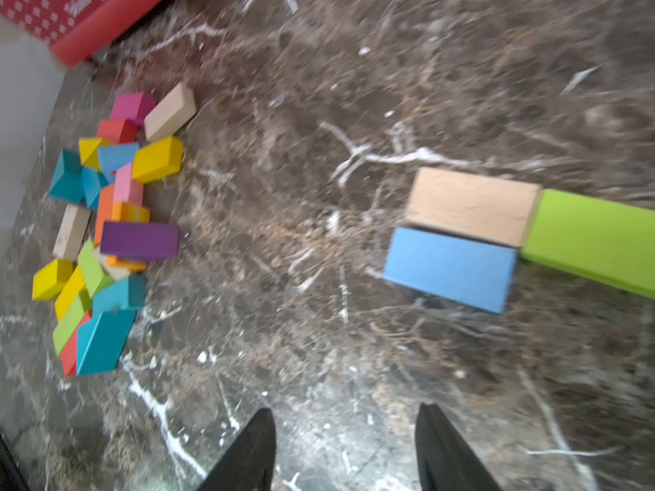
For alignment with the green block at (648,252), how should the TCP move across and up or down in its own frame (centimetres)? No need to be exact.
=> 12 centimetres to the right and 4 centimetres up
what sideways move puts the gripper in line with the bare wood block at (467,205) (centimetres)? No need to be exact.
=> 6 centimetres to the right
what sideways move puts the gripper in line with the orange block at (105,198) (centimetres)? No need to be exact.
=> 27 centimetres to the left
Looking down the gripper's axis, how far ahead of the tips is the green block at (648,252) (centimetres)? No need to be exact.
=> about 4 centimetres
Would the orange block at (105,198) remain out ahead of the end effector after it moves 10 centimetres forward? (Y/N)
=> Y
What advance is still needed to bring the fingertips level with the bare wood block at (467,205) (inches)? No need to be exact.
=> about 3 inches
